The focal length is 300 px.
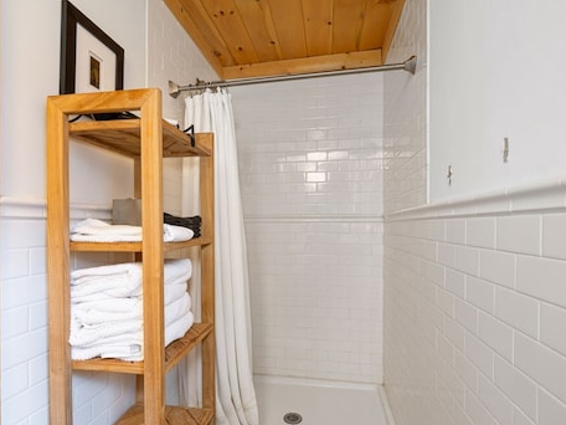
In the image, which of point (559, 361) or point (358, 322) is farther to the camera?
point (358, 322)

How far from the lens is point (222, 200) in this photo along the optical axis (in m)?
1.44

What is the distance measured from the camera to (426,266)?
1.06 metres

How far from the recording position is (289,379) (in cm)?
199

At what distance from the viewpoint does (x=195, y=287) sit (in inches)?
52.6

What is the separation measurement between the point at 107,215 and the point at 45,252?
0.26 m

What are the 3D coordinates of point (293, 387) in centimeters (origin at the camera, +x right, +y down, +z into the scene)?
(7, 115, 192)

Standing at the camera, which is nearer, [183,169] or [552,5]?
[552,5]

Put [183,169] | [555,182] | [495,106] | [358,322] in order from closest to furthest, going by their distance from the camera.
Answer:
[555,182] < [495,106] < [183,169] < [358,322]

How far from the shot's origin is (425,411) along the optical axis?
105 cm

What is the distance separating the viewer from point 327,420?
160 centimetres

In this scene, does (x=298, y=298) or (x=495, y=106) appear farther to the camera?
(x=298, y=298)

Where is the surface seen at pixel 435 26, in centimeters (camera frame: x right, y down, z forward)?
(51, -62, 103)

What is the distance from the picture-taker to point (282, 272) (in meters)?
2.05

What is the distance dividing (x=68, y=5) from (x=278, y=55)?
4.38ft

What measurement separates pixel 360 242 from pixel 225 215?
0.97 meters

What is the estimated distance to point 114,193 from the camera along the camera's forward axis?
3.53 feet

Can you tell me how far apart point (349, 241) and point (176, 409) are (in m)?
1.33

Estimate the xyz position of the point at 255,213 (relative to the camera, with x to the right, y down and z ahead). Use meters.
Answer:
(-0.19, 0.01, 2.10)

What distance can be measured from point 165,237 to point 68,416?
20.9 inches

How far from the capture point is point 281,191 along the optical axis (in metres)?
2.07

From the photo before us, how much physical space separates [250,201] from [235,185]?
2.18 ft

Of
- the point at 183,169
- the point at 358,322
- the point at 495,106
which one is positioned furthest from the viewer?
the point at 358,322
